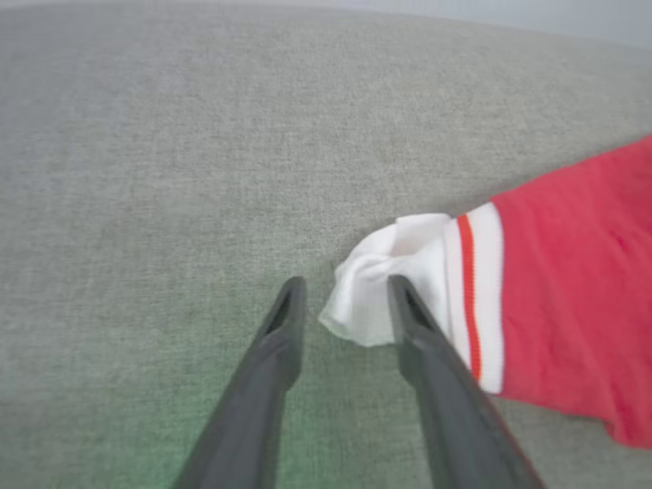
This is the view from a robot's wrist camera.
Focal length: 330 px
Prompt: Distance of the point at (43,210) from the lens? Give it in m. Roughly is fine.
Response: About 0.14m.

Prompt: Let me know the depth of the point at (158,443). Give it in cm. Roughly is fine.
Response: Maybe 10cm.

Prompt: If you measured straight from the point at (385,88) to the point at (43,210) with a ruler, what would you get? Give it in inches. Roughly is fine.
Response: Around 7in.

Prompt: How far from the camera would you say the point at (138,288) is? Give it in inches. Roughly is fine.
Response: Maybe 5in.

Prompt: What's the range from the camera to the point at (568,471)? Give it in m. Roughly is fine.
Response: It's about 0.10m away.

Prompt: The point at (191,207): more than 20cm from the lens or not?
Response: no

